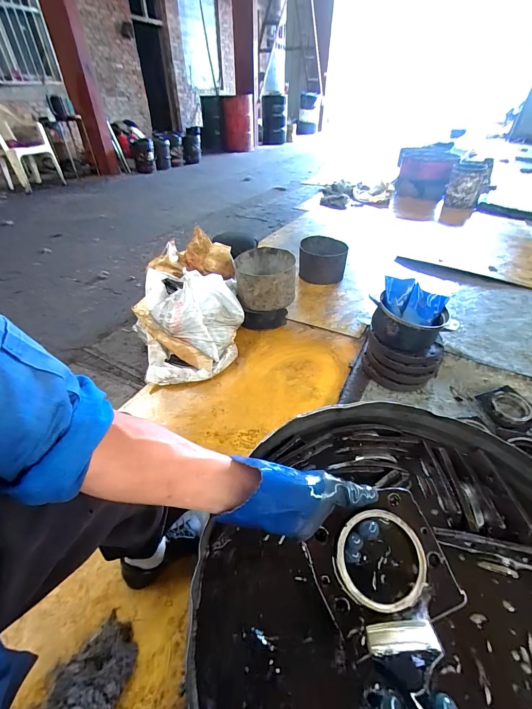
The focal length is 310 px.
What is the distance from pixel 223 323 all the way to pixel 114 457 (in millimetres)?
1024

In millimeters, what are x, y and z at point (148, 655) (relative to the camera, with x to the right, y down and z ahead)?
(-241, 615, 640)

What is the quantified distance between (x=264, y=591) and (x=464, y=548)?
0.302m

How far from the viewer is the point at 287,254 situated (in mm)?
1482

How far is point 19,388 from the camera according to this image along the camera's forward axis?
0.266m

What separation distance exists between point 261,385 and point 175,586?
2.234ft

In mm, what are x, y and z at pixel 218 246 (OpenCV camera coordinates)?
(-215, -496, 1433)

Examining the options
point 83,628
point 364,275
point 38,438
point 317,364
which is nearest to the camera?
point 38,438

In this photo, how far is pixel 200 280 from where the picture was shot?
1.346 m

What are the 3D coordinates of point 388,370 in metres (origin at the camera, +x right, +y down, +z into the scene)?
(0.445, 0.059, 1.136)

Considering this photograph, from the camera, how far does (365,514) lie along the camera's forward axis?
1.305 feet

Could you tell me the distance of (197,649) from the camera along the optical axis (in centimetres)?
37.9

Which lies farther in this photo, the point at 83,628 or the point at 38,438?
the point at 83,628

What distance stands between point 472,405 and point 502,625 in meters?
0.836

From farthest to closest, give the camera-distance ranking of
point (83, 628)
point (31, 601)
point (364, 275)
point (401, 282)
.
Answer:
point (364, 275) > point (401, 282) > point (83, 628) > point (31, 601)

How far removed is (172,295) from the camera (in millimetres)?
1269

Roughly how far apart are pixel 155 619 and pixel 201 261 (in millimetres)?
1224

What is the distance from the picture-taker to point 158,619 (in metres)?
0.686

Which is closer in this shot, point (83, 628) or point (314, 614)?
point (314, 614)

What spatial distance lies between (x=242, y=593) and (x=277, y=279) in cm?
111.9

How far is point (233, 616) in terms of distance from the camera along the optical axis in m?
0.406

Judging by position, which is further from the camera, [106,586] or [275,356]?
[275,356]

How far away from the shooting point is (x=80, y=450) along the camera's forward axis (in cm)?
31.1
